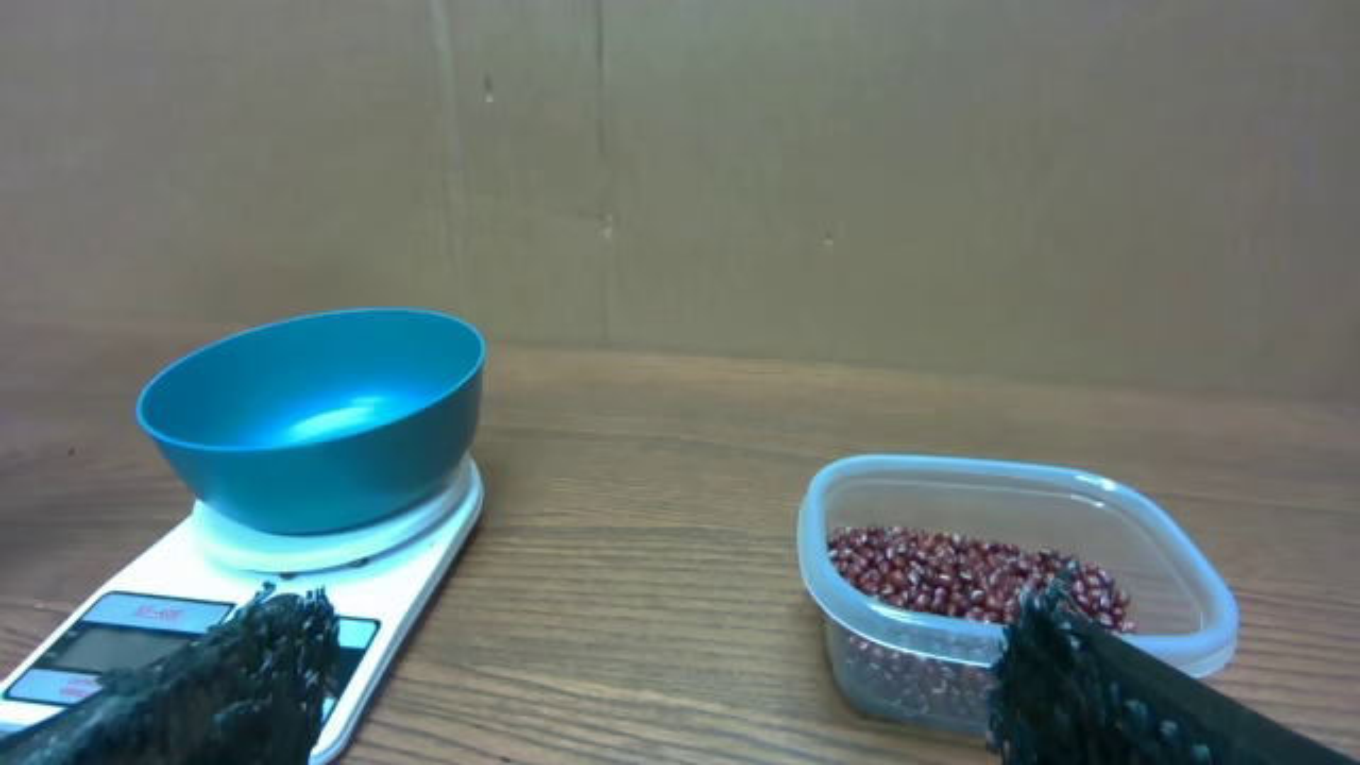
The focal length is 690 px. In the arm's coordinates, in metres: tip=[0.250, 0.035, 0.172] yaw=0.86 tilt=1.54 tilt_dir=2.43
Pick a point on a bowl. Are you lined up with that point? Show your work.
Bowl: at (309, 421)
Going straight down, the gripper lands: below the picture
Gap right in the picture ≈ -0.225 m
Gap up in the picture ≈ 0.298 m
Picture right, in the arm's axes = (cos(yaw), sin(yaw)) = (cos(0.86), sin(0.86)) = (0.652, 0.758)
Picture up, in the arm's axes = (-sin(yaw), cos(yaw)) = (-0.758, 0.652)
Move = gap right · picture right + gap up · picture up = -0.225 · (0.652, 0.758) + 0.298 · (-0.758, 0.652) = (-0.373, 0.024) m
Goal = tip + move = (0.250, 0.035) + (-0.373, 0.024) = (-0.123, 0.059) m
Distance to move = √((-0.373)² + 0.024²) = 0.374 m
Lined up (within 0.02 m)? 0.374 ≥ 0.02, so no
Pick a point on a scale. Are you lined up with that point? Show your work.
Scale: at (192, 581)
Going straight down, the gripper lands: below the picture
Gap right in the picture ≈ -0.232 m
Gap up in the picture ≈ 0.183 m
Picture right, in the arm's axes = (cos(yaw), sin(yaw)) = (cos(0.86), sin(0.86)) = (0.652, 0.758)
Picture up, in the arm's axes = (-sin(yaw), cos(yaw)) = (-0.758, 0.652)
Move = gap right · picture right + gap up · picture up = -0.232 · (0.652, 0.758) + 0.183 · (-0.758, 0.652) = (-0.290, -0.057) m
Goal = tip + move = (0.250, 0.035) + (-0.290, -0.057) = (-0.040, -0.022) m
Distance to move = √((-0.290)² + (-0.057)²) = 0.296 m
Lined up (within 0.02 m)? 0.296 ≥ 0.02, so no
